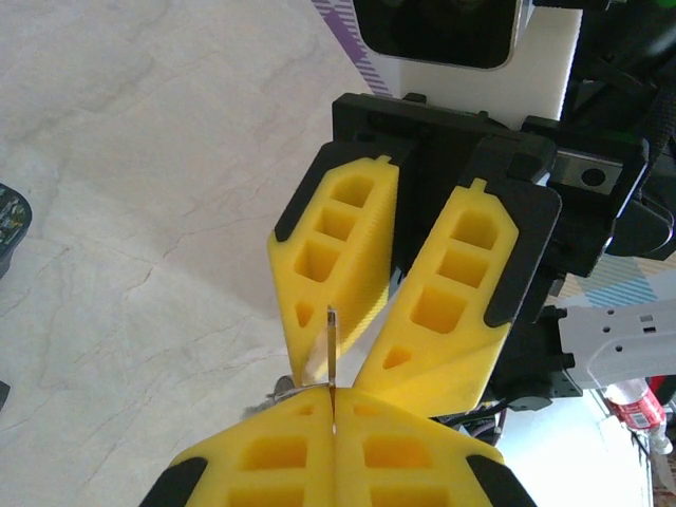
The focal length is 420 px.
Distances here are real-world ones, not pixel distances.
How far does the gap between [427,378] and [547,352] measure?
0.34 m

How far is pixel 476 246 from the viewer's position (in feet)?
0.33

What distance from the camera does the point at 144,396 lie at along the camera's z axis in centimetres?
27.5

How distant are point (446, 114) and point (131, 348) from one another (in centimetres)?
25.3

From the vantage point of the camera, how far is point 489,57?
4.01 inches

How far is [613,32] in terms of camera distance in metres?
0.15

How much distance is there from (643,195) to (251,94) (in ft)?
1.23

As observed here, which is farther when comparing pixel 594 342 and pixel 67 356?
pixel 594 342

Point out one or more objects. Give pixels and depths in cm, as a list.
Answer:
- key (330, 342): 9.6 cm

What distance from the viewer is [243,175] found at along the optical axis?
0.40 meters

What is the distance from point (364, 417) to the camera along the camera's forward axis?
76 mm

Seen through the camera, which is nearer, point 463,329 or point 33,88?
point 463,329

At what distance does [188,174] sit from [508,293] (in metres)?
0.32

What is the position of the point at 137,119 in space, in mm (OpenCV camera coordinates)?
(-162, -113, 344)

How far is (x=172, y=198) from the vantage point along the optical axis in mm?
340

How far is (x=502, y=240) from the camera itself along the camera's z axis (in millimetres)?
99

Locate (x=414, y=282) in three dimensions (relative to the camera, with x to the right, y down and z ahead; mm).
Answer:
(20, 7, 98)

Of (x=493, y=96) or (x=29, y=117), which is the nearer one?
(x=493, y=96)
